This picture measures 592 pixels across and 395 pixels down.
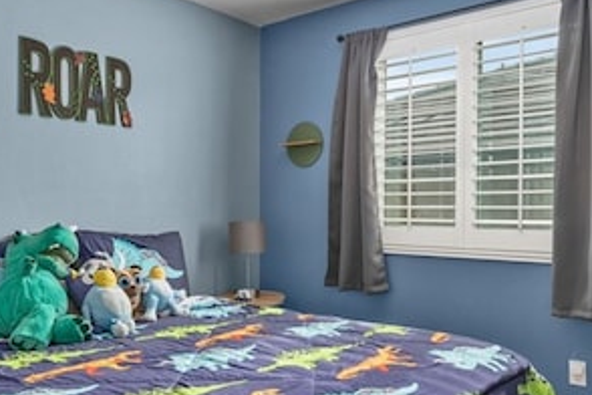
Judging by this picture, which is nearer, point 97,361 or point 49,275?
point 97,361

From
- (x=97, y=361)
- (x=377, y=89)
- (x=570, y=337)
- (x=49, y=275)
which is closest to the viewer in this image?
(x=97, y=361)

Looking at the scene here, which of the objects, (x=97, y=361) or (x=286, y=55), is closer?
(x=97, y=361)

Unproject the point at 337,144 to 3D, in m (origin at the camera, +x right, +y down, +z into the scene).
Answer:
(0.26, -0.35, 3.87)

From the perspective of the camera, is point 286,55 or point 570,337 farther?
point 286,55

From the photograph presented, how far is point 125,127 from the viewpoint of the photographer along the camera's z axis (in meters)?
3.46

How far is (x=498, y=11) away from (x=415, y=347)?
2.06 m

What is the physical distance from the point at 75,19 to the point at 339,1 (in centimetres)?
175

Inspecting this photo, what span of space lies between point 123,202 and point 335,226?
139cm

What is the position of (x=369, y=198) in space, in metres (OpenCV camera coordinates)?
(0.46, 0.01, 3.71)

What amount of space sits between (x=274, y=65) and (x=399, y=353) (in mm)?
2778

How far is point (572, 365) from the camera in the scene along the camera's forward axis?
303 cm

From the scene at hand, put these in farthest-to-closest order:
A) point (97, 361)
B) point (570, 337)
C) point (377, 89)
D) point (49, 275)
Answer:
point (377, 89) > point (570, 337) > point (49, 275) > point (97, 361)

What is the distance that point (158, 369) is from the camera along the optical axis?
1912mm

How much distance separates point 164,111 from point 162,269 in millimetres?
1198

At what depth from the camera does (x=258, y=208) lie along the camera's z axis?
4419 mm

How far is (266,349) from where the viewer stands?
2178 millimetres

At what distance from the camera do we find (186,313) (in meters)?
2.90

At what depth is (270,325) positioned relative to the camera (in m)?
2.61

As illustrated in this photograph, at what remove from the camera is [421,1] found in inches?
143

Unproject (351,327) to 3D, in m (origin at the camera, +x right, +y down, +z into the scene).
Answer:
(0.24, 0.58, 2.57)

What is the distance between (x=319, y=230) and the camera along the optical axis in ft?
13.4

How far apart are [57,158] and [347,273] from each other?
1921mm
